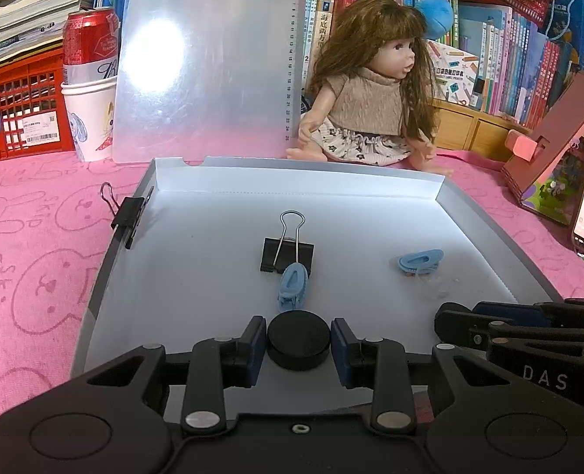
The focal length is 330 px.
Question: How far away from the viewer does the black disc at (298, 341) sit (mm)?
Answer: 148 mm

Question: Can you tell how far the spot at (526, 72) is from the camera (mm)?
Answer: 480 mm

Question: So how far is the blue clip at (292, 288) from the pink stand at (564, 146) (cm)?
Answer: 42.3 cm

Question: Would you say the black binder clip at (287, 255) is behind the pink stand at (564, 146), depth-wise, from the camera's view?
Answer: No

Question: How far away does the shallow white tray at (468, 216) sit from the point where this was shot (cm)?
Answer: 28.8 cm

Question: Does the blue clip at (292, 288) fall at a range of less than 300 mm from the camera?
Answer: Yes

